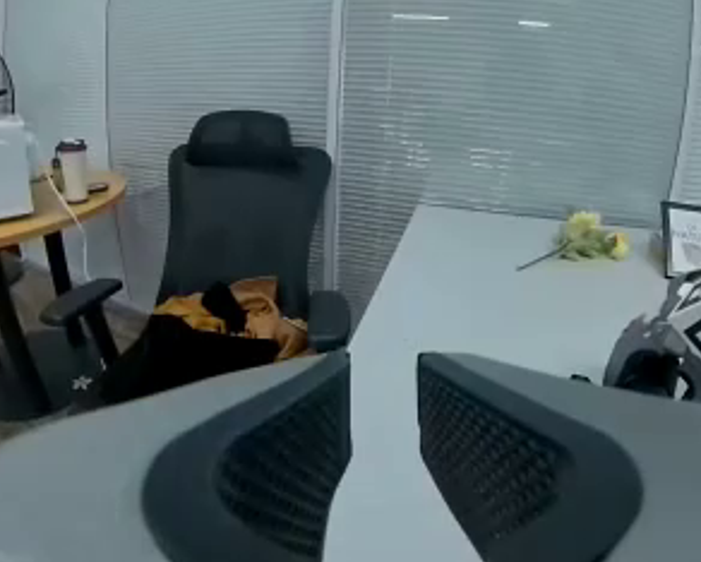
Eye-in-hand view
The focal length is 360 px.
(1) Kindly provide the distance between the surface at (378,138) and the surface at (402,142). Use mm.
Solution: 80 millimeters
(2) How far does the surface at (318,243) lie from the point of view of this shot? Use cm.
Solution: 132 centimeters
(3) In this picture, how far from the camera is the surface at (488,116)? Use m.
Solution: 0.94 meters
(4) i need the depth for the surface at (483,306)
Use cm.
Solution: 60 centimeters
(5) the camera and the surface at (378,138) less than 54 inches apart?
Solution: yes
